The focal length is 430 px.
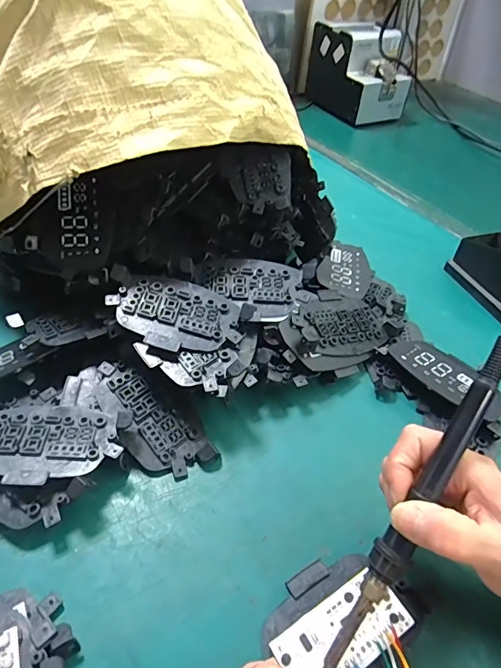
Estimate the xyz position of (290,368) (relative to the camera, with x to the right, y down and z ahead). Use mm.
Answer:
(35, 30, 382)

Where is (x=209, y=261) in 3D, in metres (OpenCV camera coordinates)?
(-0.040, -0.071, 0.424)

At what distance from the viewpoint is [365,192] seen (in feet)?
2.21

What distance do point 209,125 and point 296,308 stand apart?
0.17 metres

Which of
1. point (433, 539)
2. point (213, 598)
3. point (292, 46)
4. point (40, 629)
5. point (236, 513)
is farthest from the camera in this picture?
point (292, 46)

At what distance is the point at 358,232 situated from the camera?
22.67 inches

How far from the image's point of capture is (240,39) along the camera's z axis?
0.40 m

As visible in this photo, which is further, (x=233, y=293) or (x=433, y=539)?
(x=233, y=293)

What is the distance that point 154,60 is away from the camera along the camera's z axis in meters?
0.35

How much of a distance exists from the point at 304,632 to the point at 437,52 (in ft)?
4.20

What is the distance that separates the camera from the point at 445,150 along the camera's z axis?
86.4 centimetres

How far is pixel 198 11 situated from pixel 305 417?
1.161 feet

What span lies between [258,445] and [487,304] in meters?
0.32

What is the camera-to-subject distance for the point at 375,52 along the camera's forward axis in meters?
0.81

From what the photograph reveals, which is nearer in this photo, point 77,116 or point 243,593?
point 243,593

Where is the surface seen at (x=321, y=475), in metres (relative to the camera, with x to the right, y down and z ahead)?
(0.054, 0.109, 0.335)

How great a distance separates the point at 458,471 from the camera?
0.24 meters

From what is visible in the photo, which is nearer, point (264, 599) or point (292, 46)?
point (264, 599)

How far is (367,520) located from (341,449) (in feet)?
0.19

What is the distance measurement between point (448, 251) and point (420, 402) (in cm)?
26.7

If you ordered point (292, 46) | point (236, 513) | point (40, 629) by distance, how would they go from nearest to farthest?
1. point (40, 629)
2. point (236, 513)
3. point (292, 46)

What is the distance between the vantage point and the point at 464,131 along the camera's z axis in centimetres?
88.5

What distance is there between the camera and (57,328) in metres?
0.37
